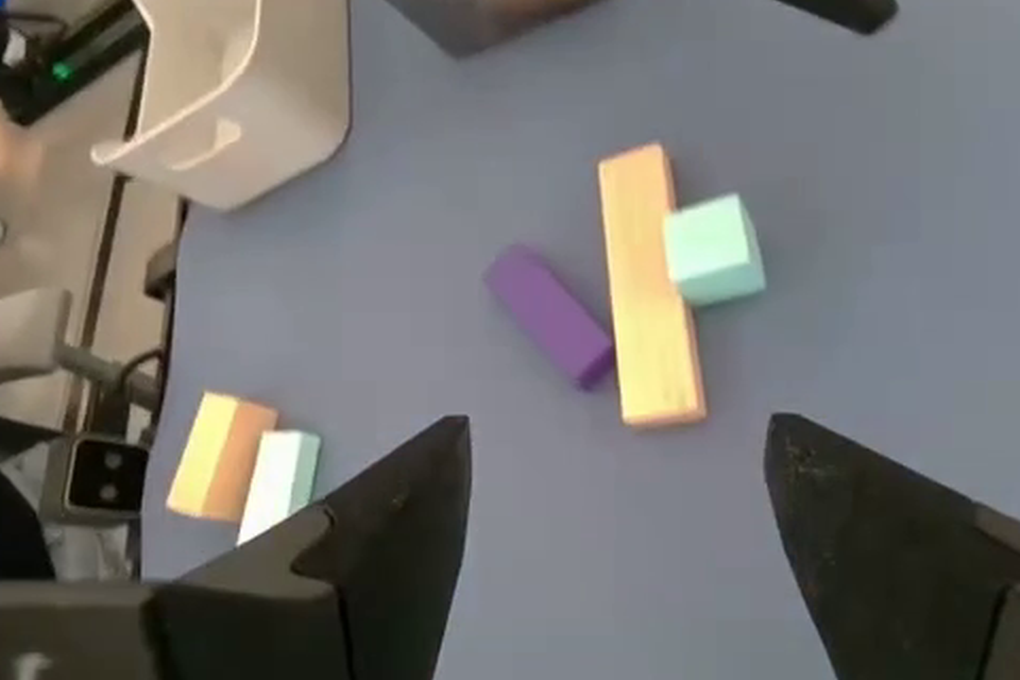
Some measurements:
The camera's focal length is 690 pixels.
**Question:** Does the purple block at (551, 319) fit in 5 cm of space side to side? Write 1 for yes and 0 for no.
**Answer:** 1

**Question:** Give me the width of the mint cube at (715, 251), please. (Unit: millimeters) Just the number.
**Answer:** 31

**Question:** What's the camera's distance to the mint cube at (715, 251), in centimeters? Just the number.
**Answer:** 24.6

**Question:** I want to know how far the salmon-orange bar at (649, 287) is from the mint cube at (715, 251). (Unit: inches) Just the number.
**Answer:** 1.3

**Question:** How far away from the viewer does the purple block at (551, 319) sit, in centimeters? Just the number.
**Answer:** 29.0

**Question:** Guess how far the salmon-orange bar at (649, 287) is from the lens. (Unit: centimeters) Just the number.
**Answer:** 26.8

